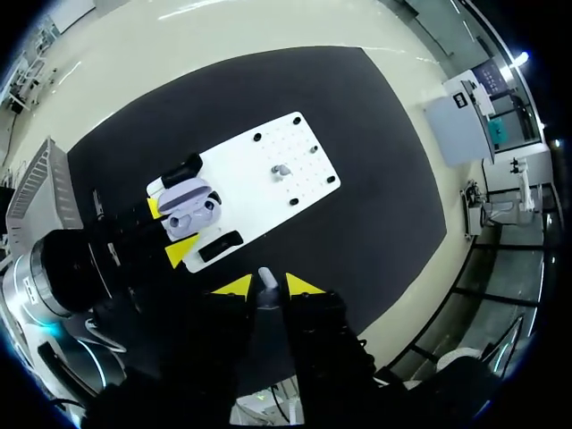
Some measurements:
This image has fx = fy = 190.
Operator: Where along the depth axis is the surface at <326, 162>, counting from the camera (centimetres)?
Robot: Maybe 32.3 centimetres.
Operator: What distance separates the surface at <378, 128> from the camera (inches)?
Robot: The camera is 14.7 inches from the surface at <378, 128>.
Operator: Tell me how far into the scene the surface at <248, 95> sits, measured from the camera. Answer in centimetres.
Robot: Estimated at 30.2 centimetres.
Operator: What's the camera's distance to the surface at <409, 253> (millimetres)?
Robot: Somewhere near 379 millimetres.
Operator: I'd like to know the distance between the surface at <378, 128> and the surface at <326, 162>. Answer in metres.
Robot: Close to 0.195 metres.
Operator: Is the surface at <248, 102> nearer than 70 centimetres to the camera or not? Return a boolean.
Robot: True
